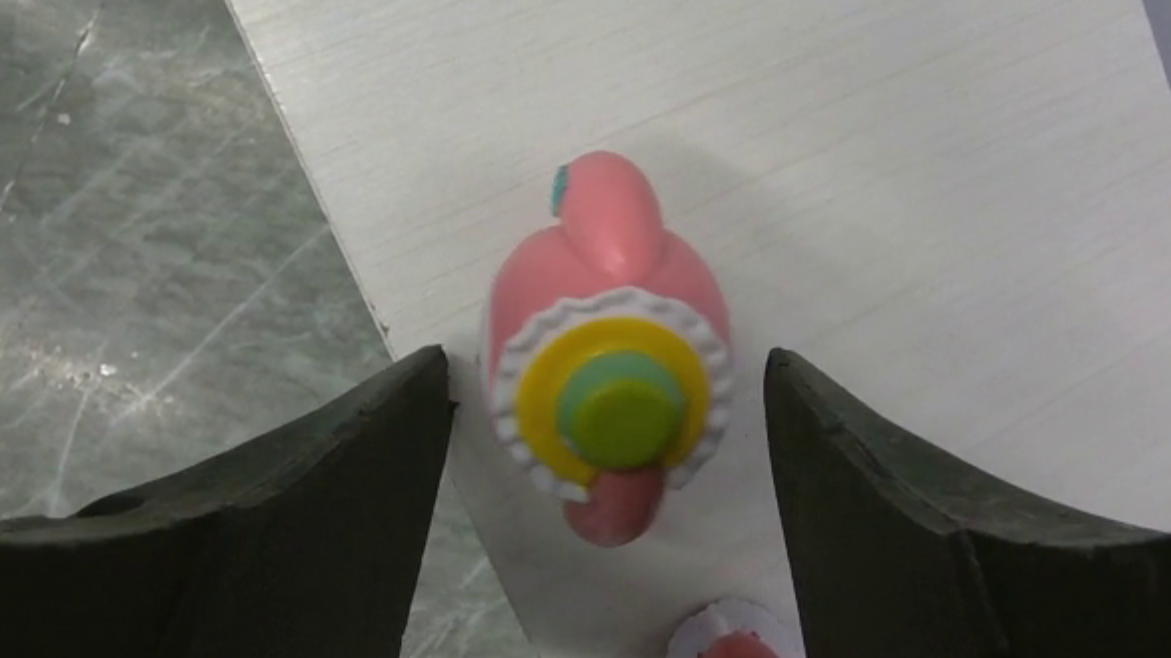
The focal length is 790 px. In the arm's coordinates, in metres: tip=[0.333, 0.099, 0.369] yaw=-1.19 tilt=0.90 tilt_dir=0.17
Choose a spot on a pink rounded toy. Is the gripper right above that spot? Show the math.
Pink rounded toy: pixel (606, 373)
Going straight down, the gripper lands at: (604, 367)
Error right in the image ≈ -0.009 m
Error up in the image ≈ 0.005 m
Image right, in the arm's axes = (cos(yaw), sin(yaw)) = (cos(-1.19), sin(-1.19)) = (0.372, -0.928)
Image up, in the arm's axes = (-sin(yaw), cos(yaw)) = (0.928, 0.372)
Move = error right × image right + error up × image up = -0.009 × (0.372, -0.928) + 0.005 × (0.928, 0.372) = (0.001, 0.010) m
New position = tip + move = (0.333, 0.099) + (0.001, 0.010) = (0.334, 0.109) m
Length of the move = √(0.001² + 0.010²) = 0.010 m
Lined up (within 0.02 m)? 0.010 < 0.02, so yes
